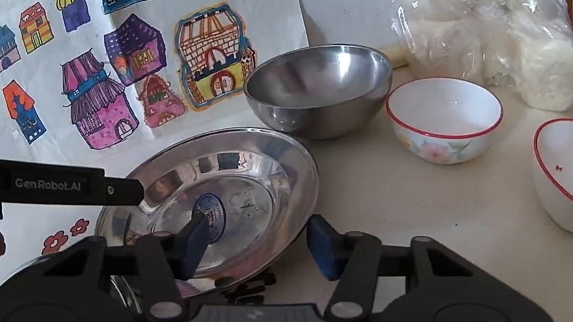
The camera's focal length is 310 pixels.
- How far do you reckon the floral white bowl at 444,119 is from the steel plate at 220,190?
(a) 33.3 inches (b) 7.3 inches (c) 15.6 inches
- (b) 7.3 inches
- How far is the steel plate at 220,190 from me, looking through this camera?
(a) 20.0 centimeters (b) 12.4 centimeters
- (a) 20.0 centimeters
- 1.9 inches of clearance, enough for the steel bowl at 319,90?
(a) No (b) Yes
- (a) No
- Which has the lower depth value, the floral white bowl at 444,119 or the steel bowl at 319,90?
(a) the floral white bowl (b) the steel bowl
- (a) the floral white bowl
